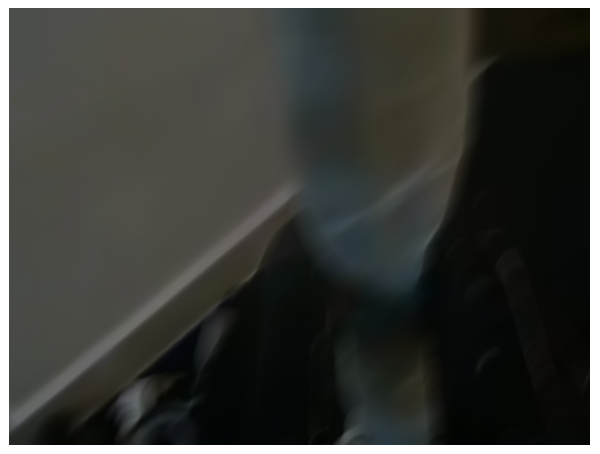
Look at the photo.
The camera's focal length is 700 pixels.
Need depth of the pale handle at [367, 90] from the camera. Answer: ~7 cm
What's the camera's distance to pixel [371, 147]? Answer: ~7 cm
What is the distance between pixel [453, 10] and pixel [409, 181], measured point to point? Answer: ~2 cm
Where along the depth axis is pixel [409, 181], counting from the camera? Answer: ~7 cm
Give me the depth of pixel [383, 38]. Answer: ~6 cm
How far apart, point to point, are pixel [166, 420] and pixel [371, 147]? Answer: ~85 cm
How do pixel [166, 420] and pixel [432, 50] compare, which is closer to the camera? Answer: Pixel [432, 50]
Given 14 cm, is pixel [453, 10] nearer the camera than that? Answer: Yes
